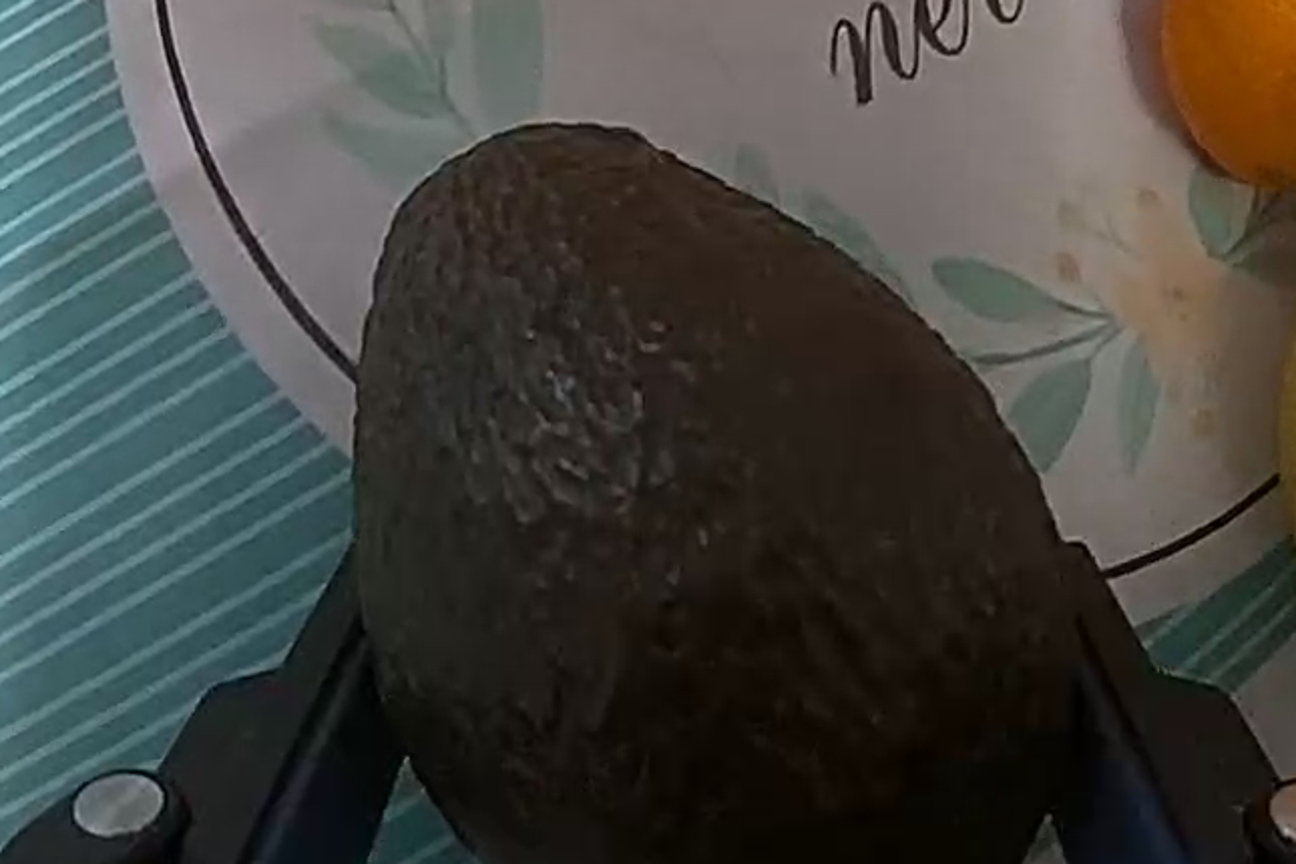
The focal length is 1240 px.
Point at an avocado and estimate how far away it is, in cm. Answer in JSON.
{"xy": [704, 549], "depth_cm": 8.0}
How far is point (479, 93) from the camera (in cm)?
14.2
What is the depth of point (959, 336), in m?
0.144
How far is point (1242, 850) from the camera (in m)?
0.073
